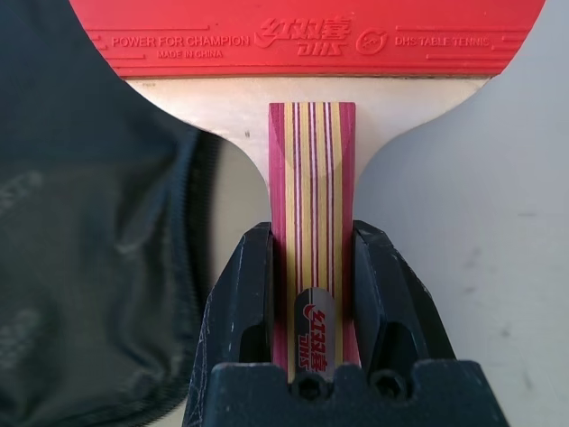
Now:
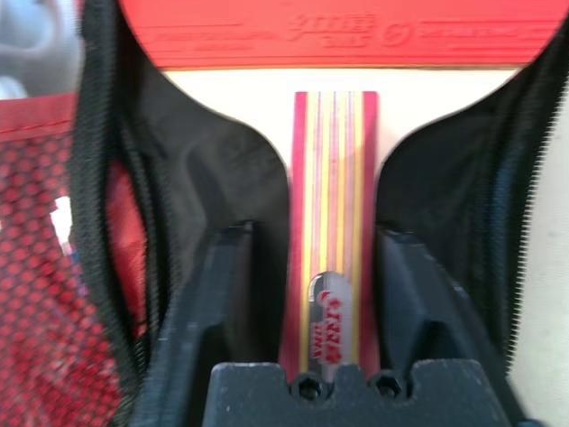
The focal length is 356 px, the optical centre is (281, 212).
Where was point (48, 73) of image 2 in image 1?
out of view
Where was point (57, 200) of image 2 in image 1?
out of view
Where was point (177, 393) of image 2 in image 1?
on the gripper
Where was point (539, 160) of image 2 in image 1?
[217, 178]
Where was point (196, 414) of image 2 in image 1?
on the gripper
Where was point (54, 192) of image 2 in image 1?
out of view
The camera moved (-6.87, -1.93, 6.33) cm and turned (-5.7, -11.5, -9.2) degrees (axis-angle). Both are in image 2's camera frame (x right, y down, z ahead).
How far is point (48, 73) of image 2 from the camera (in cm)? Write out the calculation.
Match in image 1: out of view, so can't triangulate
Depth ≈ 12.7 cm
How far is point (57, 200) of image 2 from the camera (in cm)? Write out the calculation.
Match in image 1: out of view, so can't triangulate
Depth ≈ 11.9 cm
